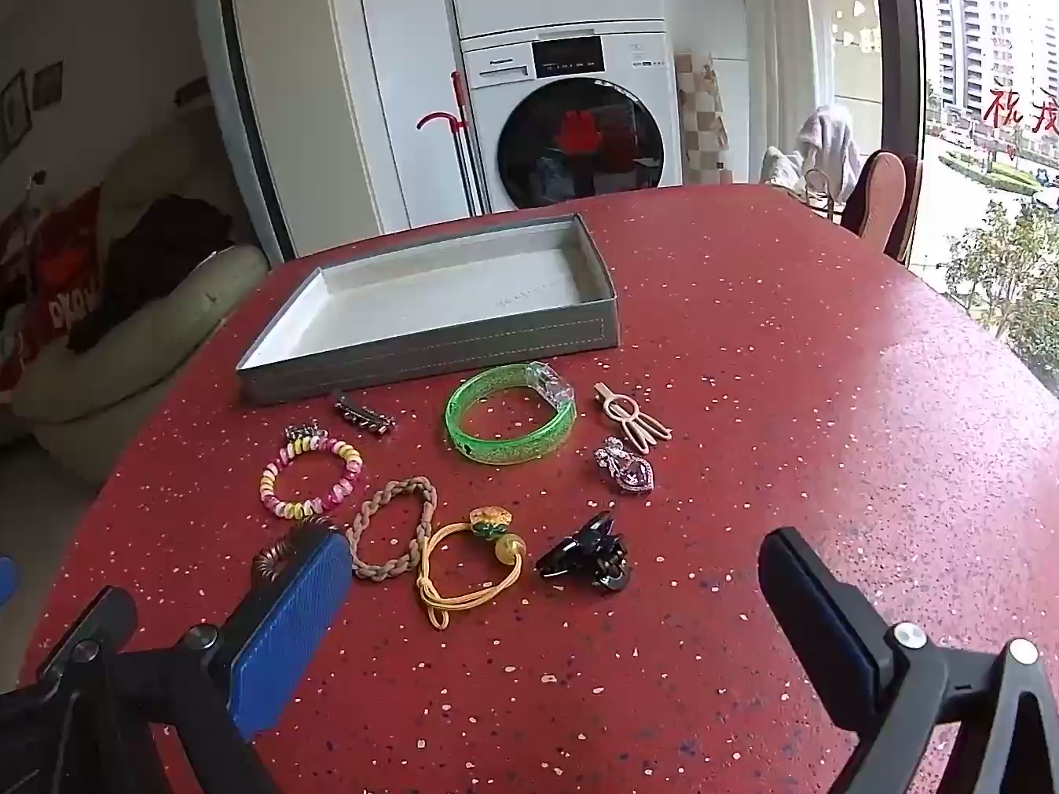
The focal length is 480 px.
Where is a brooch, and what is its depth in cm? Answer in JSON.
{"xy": [629, 466], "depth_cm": 23.0}
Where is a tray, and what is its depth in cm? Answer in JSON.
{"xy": [440, 338], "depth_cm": 31.1}
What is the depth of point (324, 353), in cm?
30.9
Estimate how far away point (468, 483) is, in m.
0.246
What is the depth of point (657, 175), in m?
1.348
